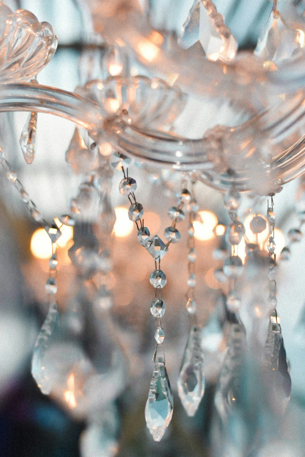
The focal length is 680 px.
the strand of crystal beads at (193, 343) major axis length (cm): 17.7
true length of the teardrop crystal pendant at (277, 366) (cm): 7.5
